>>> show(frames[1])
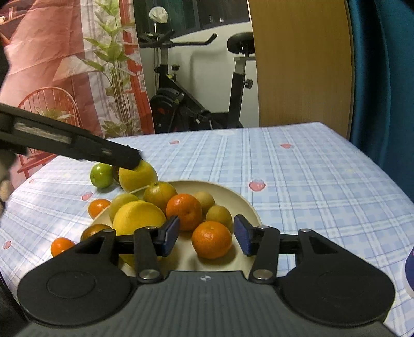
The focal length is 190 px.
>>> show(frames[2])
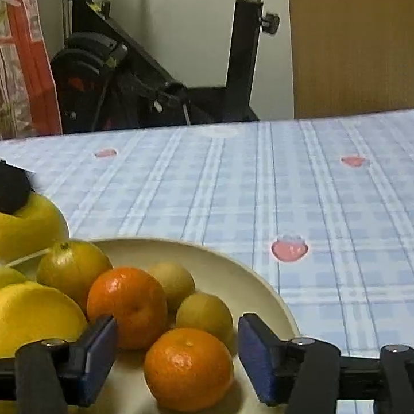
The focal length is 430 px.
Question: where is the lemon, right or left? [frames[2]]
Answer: left

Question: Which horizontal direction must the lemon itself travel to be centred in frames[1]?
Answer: right

